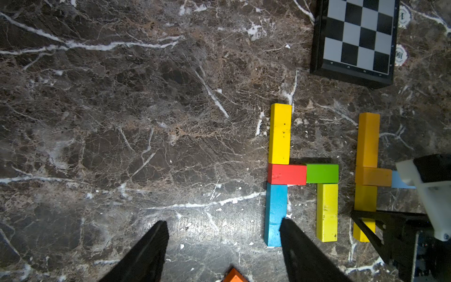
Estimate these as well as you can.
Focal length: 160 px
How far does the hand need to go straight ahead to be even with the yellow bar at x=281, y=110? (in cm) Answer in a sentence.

The forward offset of the yellow bar at x=281, y=110 from the gripper's fingertips along the tool axis is 18.0 centimeters.

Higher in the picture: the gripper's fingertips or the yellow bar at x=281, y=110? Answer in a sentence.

In the picture, the yellow bar at x=281, y=110 appears higher than the gripper's fingertips.

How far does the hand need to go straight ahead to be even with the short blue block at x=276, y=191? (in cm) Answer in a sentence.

The forward offset of the short blue block at x=276, y=191 from the gripper's fingertips along the tool axis is 12.2 centimeters.

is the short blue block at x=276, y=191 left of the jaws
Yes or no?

No.

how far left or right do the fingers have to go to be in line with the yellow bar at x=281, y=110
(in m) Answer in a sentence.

The arm's lateral step to align the jaws with the yellow bar at x=281, y=110 is 0.094 meters right.

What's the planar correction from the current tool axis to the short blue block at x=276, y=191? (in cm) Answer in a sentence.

In the tool frame, pointing the fingers straight at the short blue block at x=276, y=191 calls for a shift of 8.5 centimeters right and 9.4 centimeters down.

